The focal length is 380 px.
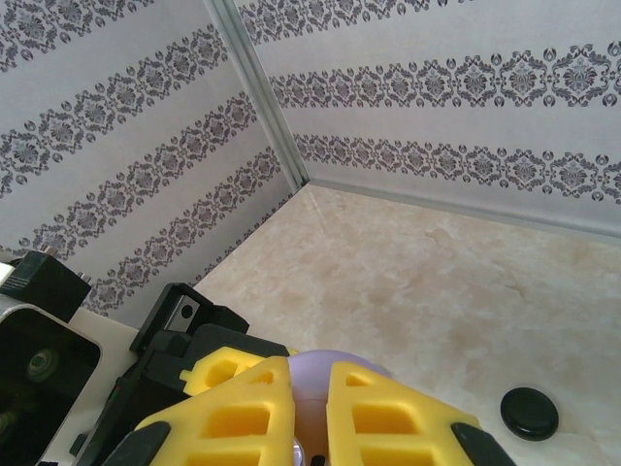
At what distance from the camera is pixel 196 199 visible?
0.783m

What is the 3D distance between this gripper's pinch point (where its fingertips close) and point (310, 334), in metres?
0.471

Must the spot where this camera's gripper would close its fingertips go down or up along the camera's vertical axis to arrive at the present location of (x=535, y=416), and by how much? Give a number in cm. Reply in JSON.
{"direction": "down", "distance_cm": 13.4}

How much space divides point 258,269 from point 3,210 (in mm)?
406

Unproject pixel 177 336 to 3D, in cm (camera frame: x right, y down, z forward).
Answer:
(-5.2, 3.9, 14.8)

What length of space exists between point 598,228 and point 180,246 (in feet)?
2.331

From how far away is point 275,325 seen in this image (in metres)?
0.590

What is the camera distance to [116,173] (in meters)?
0.666

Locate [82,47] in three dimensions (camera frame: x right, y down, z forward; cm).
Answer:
(-35.5, -29.6, 58.9)

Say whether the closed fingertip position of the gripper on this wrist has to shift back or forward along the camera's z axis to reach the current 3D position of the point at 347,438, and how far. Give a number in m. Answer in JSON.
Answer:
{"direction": "back", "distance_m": 0.034}

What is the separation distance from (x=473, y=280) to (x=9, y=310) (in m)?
0.520

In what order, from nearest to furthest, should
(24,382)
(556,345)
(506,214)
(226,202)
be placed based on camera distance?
1. (24,382)
2. (556,345)
3. (506,214)
4. (226,202)

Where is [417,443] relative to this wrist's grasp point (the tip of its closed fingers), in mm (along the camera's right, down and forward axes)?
(16, -3, -35)

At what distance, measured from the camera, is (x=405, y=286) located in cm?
55.4

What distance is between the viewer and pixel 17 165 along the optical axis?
0.568 m

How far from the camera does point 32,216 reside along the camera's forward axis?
595mm

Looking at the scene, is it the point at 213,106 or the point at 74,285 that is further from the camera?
the point at 213,106

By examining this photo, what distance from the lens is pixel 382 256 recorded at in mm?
617

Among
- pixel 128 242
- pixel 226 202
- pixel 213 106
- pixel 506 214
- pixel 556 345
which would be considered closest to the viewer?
pixel 556 345

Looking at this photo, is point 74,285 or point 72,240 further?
point 72,240

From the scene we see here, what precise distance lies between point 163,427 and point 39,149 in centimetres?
67.3

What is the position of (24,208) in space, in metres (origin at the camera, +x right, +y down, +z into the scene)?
(-0.444, -0.045, 0.586)

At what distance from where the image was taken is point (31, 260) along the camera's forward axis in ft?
0.384

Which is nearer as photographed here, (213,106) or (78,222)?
(78,222)

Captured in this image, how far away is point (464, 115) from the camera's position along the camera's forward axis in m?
0.549

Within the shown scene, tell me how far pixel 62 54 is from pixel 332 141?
1.572 ft

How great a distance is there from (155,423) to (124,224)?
70.9 centimetres
